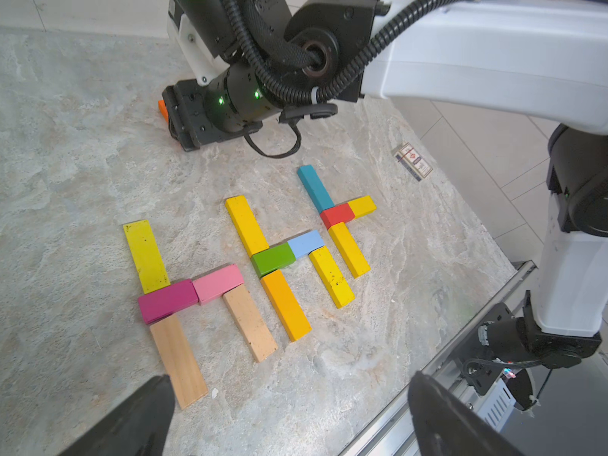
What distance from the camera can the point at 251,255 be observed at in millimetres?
356

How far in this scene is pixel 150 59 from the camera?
444 mm

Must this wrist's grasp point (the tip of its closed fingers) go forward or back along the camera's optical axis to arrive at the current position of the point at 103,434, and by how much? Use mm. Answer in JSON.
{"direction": "back", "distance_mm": 35}

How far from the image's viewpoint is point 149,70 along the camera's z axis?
1.418 feet

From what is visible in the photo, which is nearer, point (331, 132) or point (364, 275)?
point (364, 275)

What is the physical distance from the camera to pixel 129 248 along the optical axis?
11.74 inches

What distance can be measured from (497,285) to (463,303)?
5.06 inches

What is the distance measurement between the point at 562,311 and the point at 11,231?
0.621 meters

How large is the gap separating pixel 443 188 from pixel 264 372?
577 mm

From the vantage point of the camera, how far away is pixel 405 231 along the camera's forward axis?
0.514 meters

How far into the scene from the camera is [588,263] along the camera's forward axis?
272mm

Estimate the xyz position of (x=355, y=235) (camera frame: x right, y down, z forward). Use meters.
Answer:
(0.088, 0.015, 0.455)

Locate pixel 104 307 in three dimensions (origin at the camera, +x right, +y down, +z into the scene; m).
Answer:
(-0.216, 0.080, 0.261)

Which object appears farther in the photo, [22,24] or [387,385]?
[22,24]

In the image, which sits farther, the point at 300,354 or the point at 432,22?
the point at 300,354

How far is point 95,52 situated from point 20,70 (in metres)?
0.102

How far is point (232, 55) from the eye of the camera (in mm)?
238

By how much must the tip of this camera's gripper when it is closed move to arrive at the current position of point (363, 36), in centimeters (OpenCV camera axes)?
(4.5, -17.8, 9.1)

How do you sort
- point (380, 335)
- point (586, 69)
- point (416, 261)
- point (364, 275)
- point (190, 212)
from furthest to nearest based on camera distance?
1. point (416, 261)
2. point (364, 275)
3. point (380, 335)
4. point (190, 212)
5. point (586, 69)

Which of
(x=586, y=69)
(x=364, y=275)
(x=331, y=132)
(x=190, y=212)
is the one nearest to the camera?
(x=586, y=69)

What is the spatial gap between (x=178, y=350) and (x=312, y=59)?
0.292 meters

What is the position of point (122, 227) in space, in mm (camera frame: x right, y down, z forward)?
(-226, 0, 305)

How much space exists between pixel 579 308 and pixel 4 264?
2.026 feet

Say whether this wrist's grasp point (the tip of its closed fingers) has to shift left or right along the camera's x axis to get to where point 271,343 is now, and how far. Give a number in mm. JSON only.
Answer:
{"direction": "left", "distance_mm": 37}

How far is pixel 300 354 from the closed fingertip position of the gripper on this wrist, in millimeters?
252

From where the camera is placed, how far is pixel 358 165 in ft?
1.793

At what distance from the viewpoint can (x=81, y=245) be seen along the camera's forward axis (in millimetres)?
278
